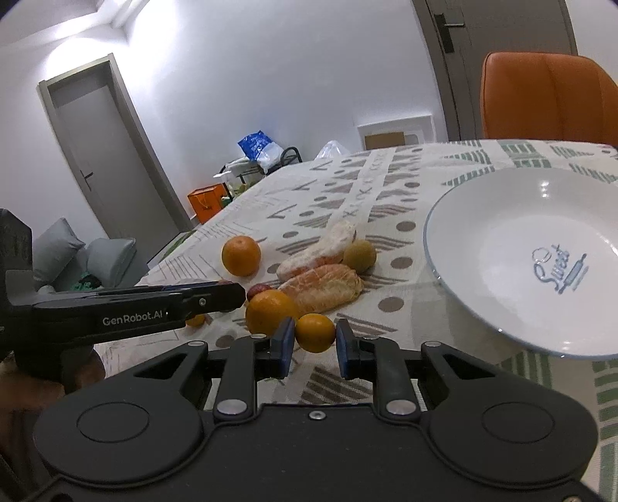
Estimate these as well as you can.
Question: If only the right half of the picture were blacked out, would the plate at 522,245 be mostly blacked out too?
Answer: yes

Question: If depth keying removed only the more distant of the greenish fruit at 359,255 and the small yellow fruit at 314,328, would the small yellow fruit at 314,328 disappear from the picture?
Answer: no

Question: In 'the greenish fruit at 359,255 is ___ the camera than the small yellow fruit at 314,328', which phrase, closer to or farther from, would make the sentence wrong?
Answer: closer to

